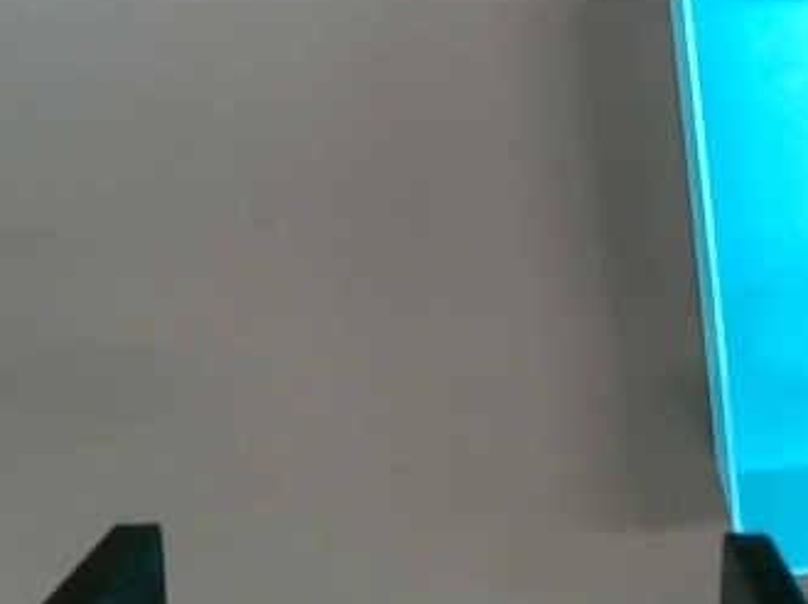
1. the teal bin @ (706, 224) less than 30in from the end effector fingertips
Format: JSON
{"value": true}
